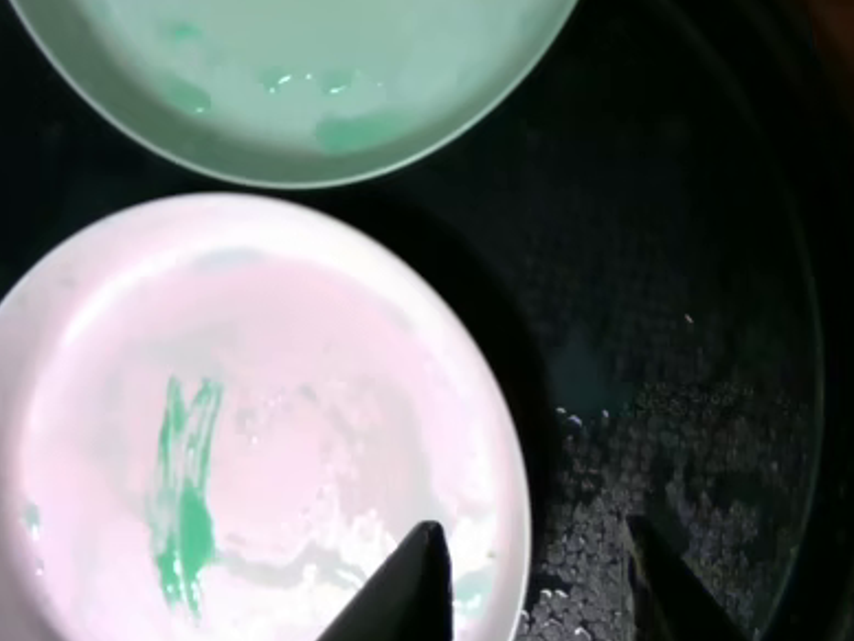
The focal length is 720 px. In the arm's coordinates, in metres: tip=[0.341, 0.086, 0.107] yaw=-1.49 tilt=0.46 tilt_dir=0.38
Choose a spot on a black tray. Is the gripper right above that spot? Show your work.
Black tray: pixel (642, 229)
Spot straight below the gripper: (579, 443)
Error right in the image ≈ 0.017 m
Error up in the image ≈ 0.062 m
Image right, in the arm's axes = (cos(yaw), sin(yaw)) = (cos(-1.49), sin(-1.49)) = (0.081, -0.997)
Image up, in the arm's axes = (-sin(yaw), cos(yaw)) = (0.997, 0.081)
Move = error right · image right + error up · image up = 0.017 · (0.081, -0.997) + 0.062 · (0.997, 0.081) = (0.063, -0.012) m
Target = tip + move = (0.341, 0.086) + (0.063, -0.012) = (0.404, 0.074) m
Distance to move = √(0.063² + (-0.012)²) = 0.064 m
Lined up (within 0.02 m)? 0.064 ≥ 0.02, so no
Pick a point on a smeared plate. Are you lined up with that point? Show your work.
Smeared plate: pixel (231, 409)
Spot straight below the gripper: (579, 443)
Error right in the image ≈ -0.109 m
Error up in the image ≈ 0.008 m
Image right, in the arm's axes = (cos(yaw), sin(yaw)) = (cos(-1.49), sin(-1.49)) = (0.081, -0.997)
Image up, in the arm's axes = (-sin(yaw), cos(yaw)) = (0.997, 0.081)
Move = error right · image right + error up · image up = -0.109 · (0.081, -0.997) + 0.008 · (0.997, 0.081) = (-0.001, 0.109) m
Target = tip + move = (0.341, 0.086) + (-0.001, 0.109) = (0.340, 0.195) m
Distance to move = √((-0.001)² + 0.109²) = 0.109 m
Lined up (within 0.02 m)? 0.109 ≥ 0.02, so no
